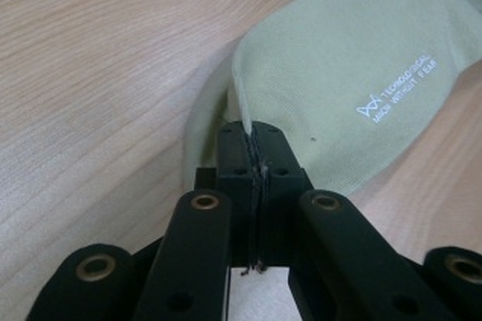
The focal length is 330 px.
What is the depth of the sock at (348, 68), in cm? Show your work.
Real size ≈ 8.6 cm
Edges: (286, 6), (415, 136)
Size in pixels = √((415 - 286)² + (136 - 6)²) = 183 px
Depth = focal length · real size / size in pixels = 330 · 8.6 / 183 = 15.5 cm
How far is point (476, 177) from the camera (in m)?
0.157
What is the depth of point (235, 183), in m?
0.079
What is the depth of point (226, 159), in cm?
8.6
